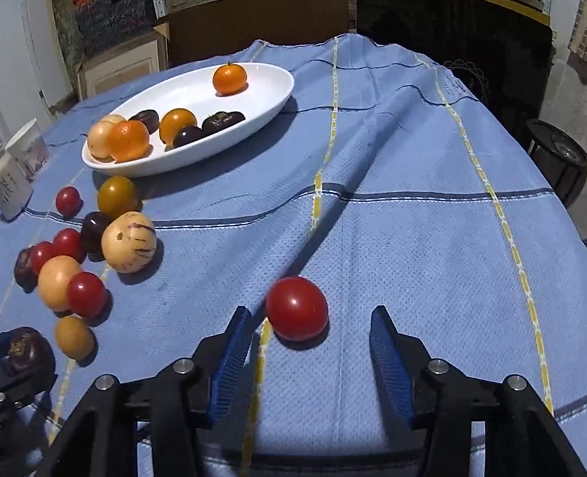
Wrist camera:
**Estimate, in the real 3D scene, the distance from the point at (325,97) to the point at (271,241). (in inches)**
~8.9 inches

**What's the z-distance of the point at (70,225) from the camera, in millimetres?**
Depth: 213 millimetres.

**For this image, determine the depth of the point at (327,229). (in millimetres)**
Estimated at 175 millimetres.

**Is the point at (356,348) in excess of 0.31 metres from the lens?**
No

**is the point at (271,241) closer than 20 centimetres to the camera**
Yes

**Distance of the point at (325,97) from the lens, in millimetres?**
It's about 306 millimetres away.

